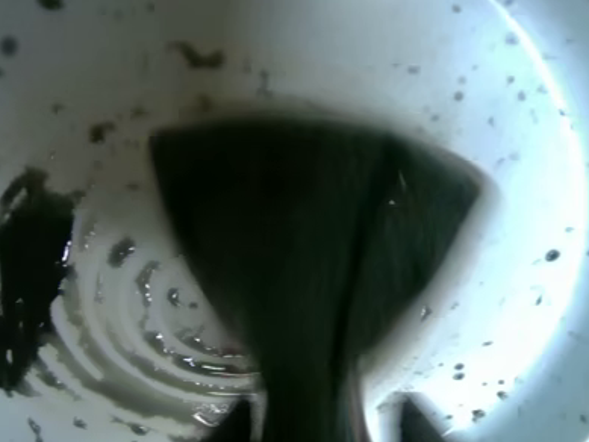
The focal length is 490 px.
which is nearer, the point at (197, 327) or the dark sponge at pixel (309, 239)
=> The dark sponge at pixel (309, 239) is nearer the lens.
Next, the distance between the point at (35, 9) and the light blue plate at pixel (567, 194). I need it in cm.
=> 10.7 centimeters or so.
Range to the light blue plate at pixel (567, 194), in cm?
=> Roughly 10.4 centimeters from the viewpoint.
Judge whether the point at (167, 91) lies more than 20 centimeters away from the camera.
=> No
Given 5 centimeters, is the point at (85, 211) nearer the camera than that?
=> No
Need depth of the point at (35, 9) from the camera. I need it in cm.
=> Somewhere near 8.2 centimeters.
